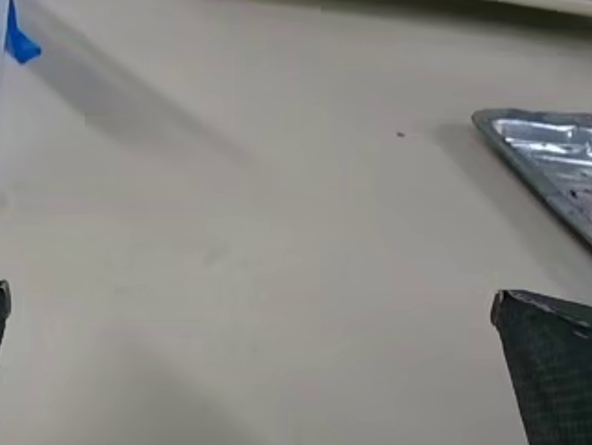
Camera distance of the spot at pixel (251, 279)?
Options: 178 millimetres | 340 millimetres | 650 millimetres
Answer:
178 millimetres
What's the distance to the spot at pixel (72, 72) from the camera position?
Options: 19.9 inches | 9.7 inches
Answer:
9.7 inches
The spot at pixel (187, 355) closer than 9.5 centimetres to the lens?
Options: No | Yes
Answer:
No
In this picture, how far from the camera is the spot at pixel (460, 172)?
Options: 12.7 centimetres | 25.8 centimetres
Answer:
25.8 centimetres
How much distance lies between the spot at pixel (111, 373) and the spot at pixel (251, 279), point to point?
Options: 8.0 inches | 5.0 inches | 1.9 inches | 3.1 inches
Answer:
1.9 inches
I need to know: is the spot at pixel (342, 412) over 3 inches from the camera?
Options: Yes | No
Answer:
Yes
